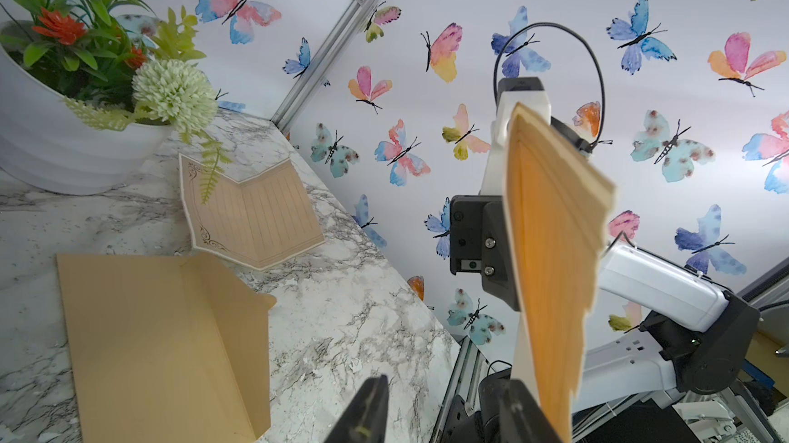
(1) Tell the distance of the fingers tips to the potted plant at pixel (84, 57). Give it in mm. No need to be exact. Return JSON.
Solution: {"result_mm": 395}
